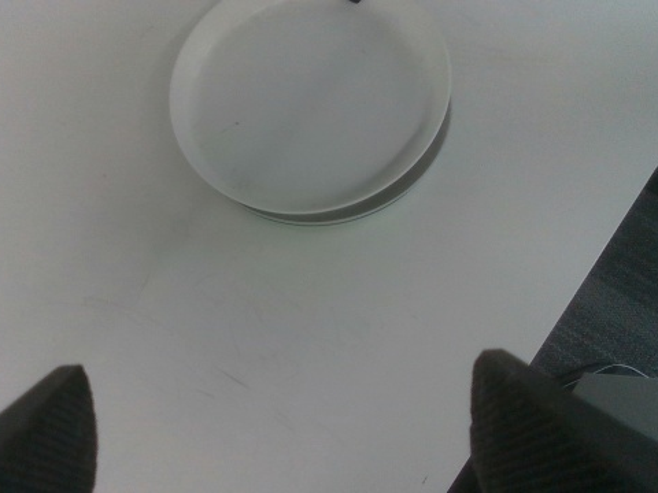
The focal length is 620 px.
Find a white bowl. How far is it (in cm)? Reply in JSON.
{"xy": [311, 82], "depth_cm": 46.8}
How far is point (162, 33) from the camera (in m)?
0.537
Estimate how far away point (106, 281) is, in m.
0.436
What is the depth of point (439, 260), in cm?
40.2
